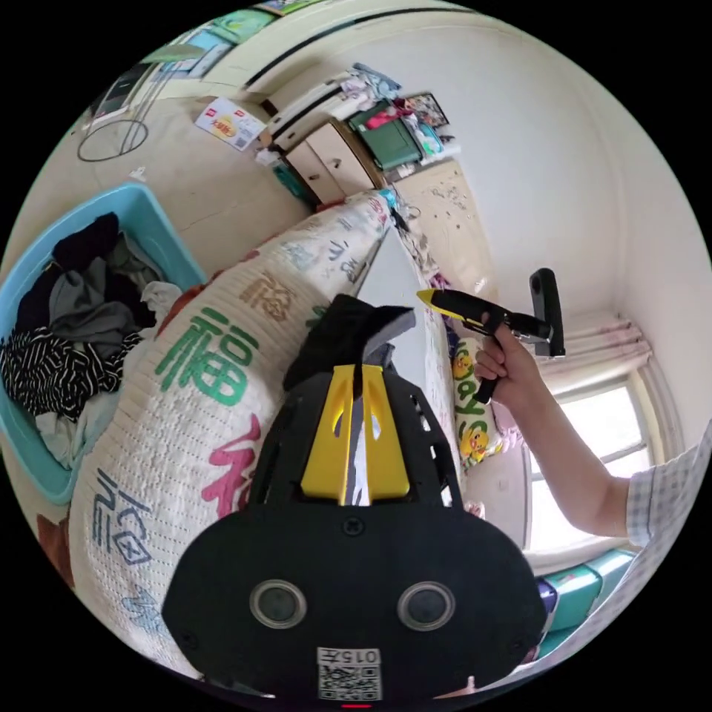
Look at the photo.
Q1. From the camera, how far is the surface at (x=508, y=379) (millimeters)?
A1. Estimated at 222 millimeters.

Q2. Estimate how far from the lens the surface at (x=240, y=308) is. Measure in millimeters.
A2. About 228 millimeters.

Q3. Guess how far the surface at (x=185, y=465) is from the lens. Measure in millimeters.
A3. That's 131 millimeters.

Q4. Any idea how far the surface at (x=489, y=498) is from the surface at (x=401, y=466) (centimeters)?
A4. I'd say 197.5 centimeters.

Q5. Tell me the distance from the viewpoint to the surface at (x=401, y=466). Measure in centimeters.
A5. The depth is 6.7 centimeters.

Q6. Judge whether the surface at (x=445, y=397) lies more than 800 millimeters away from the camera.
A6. Yes.

